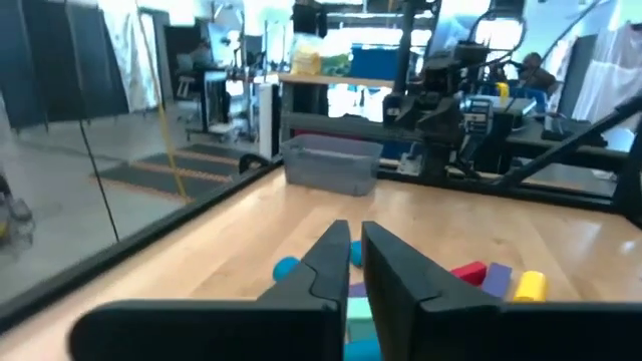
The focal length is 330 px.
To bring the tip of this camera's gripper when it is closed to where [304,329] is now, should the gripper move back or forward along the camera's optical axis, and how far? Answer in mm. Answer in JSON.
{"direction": "back", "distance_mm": 75}

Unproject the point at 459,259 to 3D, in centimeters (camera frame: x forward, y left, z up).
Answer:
(45.1, -19.0, -10.5)

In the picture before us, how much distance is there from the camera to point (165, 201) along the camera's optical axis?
2.581 metres

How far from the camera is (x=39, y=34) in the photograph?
415.1cm

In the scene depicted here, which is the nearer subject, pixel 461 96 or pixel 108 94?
pixel 461 96

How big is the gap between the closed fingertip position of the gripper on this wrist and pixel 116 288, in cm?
35.6

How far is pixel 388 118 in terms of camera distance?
1.972 ft

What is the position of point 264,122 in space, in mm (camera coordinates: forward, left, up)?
(2777, 506, 520)

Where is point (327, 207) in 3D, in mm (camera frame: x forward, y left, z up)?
(595, -7, -42)

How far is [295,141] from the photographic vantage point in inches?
29.58

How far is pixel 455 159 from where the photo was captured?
74.0 centimetres

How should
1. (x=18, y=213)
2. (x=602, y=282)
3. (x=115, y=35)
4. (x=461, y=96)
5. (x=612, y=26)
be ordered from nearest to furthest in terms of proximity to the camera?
(x=602, y=282), (x=461, y=96), (x=18, y=213), (x=612, y=26), (x=115, y=35)

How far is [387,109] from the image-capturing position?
59.6 cm

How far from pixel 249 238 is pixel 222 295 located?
0.415ft

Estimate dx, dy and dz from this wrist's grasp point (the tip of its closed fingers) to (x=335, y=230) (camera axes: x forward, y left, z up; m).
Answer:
(-0.014, 0.007, 0.006)

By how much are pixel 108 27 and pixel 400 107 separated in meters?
5.891

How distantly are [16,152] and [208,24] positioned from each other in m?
2.623

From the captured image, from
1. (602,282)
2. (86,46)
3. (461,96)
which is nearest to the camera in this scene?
(602,282)

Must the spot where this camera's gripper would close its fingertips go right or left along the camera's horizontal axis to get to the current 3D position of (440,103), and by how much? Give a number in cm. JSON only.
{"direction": "right", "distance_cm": 17.4}

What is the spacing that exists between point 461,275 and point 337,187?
0.323m

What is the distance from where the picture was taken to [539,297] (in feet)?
1.128

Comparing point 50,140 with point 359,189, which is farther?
point 50,140

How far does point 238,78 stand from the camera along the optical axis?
450.5cm

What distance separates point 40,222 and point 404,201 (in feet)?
8.532

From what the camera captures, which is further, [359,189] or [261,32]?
[261,32]

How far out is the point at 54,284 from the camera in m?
0.333

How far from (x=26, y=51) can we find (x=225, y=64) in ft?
7.967
